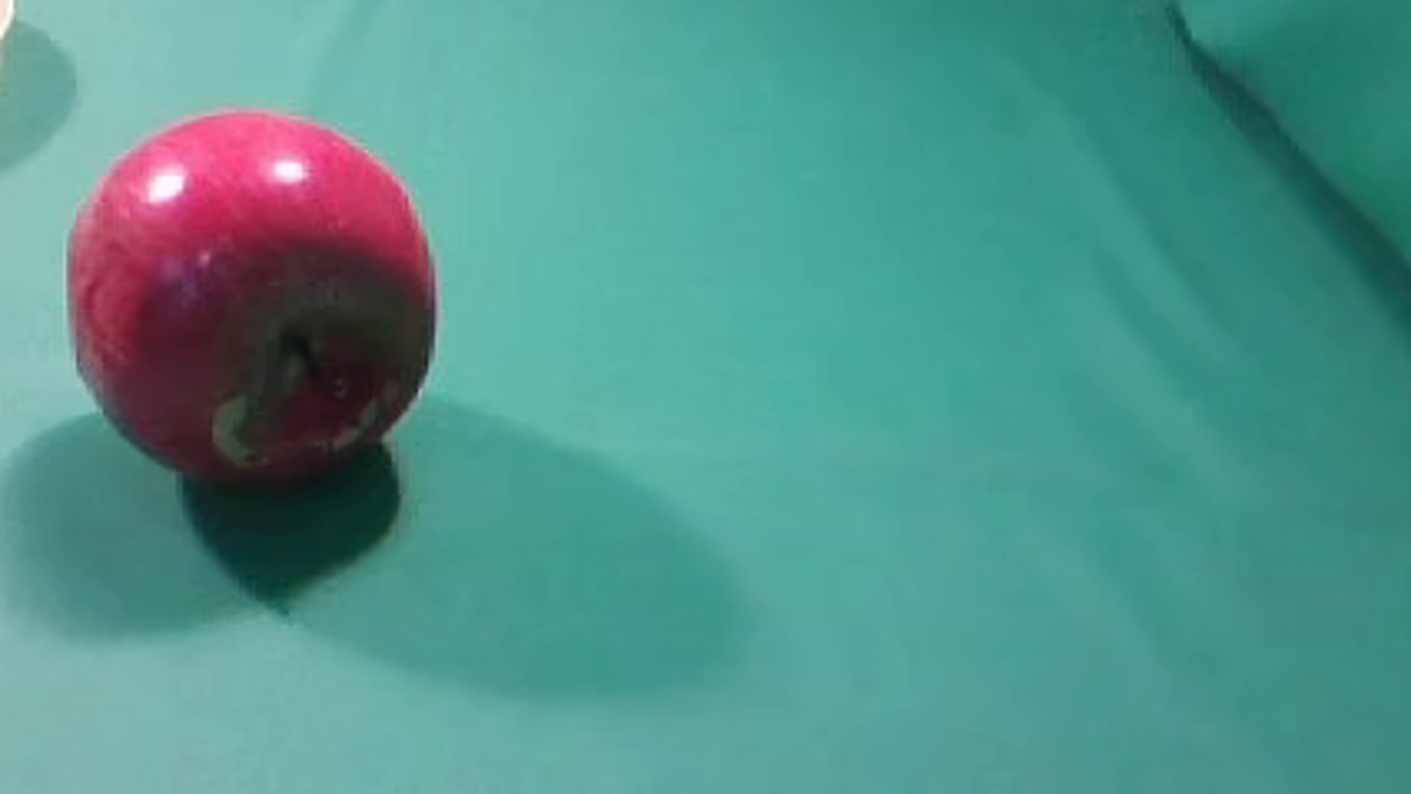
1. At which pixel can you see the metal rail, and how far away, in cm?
I don't see any metal rail in this image.
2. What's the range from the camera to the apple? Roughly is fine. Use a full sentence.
Looking through the camera, the apple is about 33 cm away.
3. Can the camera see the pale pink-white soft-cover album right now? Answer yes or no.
no
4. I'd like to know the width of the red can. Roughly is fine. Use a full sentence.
I'd need a view that shows the red can, and this one doesn't.
